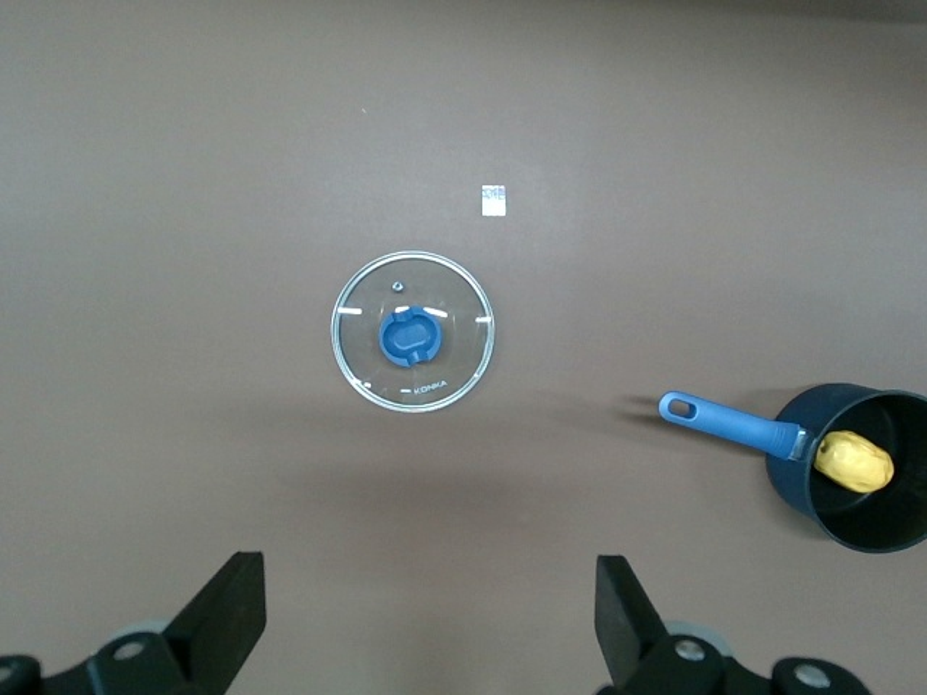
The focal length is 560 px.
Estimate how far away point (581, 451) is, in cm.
62.6
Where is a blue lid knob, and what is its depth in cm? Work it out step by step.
Position in the image: (410, 332)
Opposite edges: (380, 347), (440, 327)
Span in the image = sqrt((440 - 380)^2 + (347 - 327)^2) = 63 px
Physical span: about 6.3 cm
Depth = focal length * physical span / span in the image = 560 * 6.3 / 63 = 56.0 cm
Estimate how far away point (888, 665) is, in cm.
68.1
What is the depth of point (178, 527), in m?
0.613
